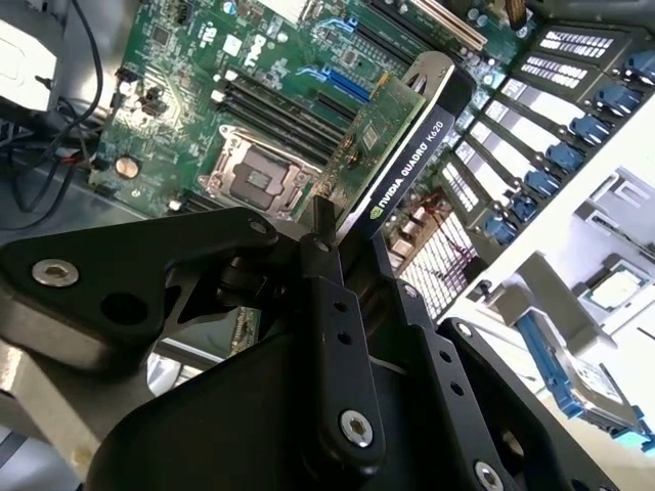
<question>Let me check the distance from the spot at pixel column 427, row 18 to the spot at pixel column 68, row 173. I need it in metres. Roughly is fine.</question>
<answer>roughly 0.33 metres</answer>
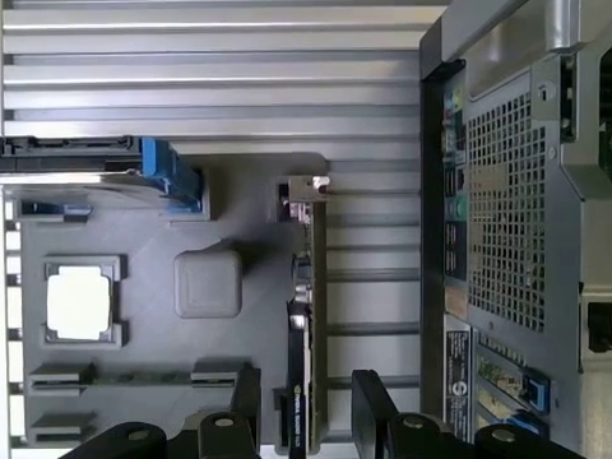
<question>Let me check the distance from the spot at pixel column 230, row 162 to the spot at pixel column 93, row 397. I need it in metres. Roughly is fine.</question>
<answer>roughly 0.19 metres</answer>
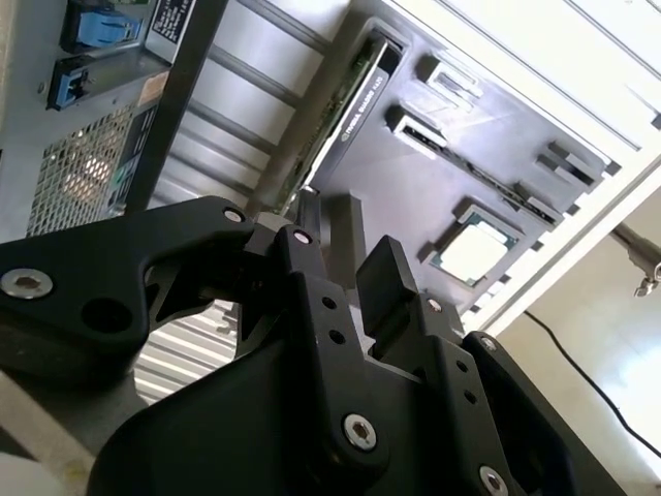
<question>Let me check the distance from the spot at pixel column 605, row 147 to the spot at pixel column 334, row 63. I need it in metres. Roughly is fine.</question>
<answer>roughly 0.21 metres</answer>
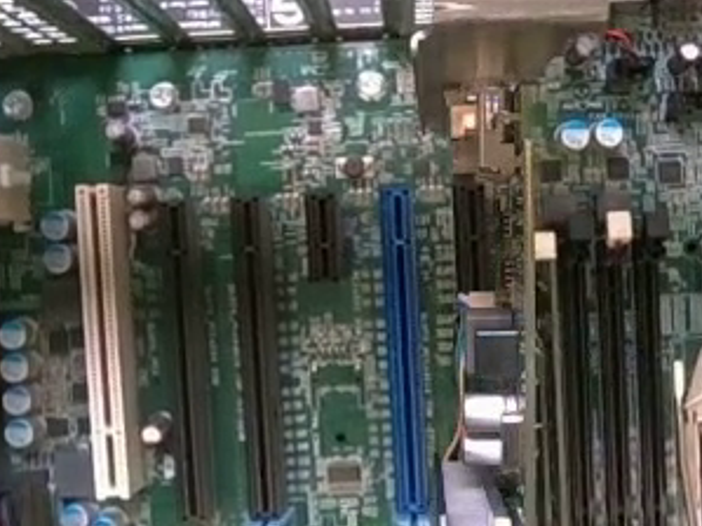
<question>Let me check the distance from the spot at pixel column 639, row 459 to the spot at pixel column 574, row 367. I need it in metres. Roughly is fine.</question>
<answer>roughly 0.03 metres</answer>
